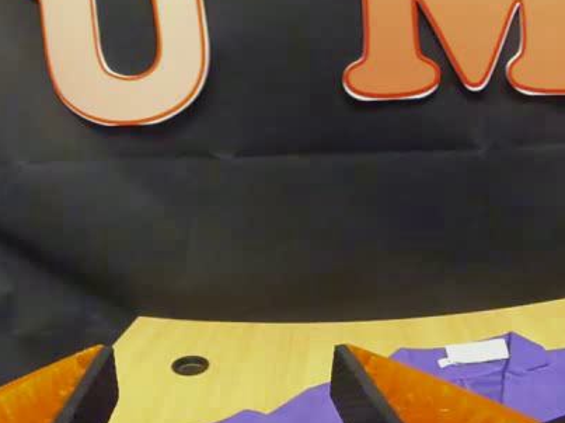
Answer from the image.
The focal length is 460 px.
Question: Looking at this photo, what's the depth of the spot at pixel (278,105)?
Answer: roughly 609 millimetres

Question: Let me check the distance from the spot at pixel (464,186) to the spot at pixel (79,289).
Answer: roughly 730 millimetres

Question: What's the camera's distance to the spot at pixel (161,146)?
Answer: roughly 658 millimetres

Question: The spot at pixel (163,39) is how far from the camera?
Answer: roughly 584 millimetres

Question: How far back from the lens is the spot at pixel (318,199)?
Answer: roughly 668 millimetres

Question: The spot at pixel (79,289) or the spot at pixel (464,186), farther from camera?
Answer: the spot at pixel (79,289)

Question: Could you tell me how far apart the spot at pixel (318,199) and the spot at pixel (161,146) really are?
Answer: roughly 255 millimetres

